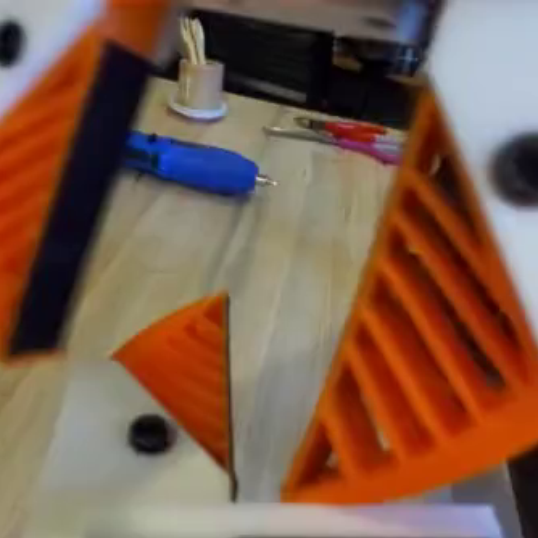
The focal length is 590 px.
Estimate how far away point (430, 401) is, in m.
0.108
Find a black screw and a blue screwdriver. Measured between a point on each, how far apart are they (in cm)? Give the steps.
Black screw: pixel (152, 432), depth ≈ 15.0 cm
Blue screwdriver: pixel (205, 168), depth ≈ 60.5 cm
Gap in the image plane ≈ 16.7 cm
Depth gap = 60.5 - 15.0 = 45.5 cm
Total distance = sqrt(gap in the image plane^2 + depth gap^2) = sqrt(16.7^2 + 45.5^2) = 48.5 cm
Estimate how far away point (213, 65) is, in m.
0.774
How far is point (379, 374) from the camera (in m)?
0.114
